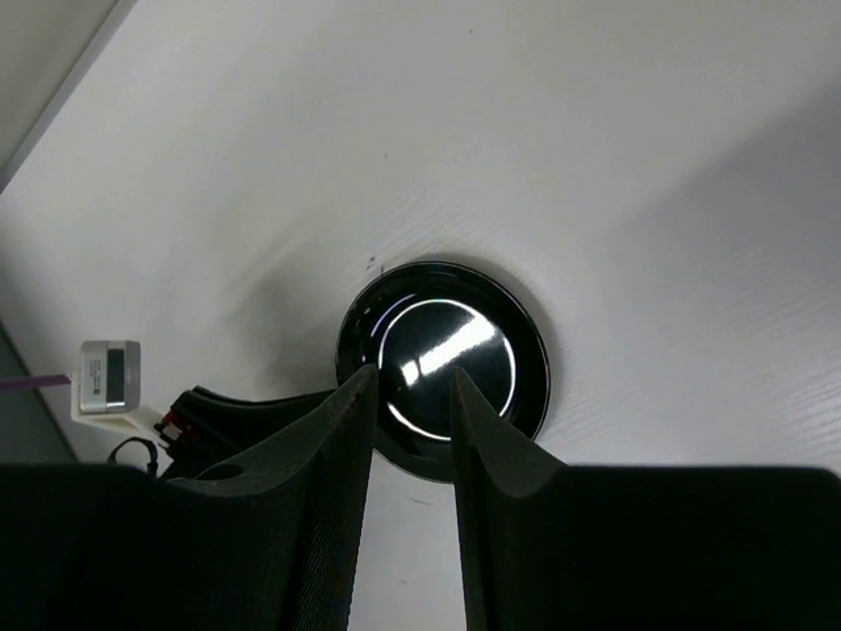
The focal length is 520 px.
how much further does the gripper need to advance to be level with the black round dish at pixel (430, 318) approx. 13.5 cm
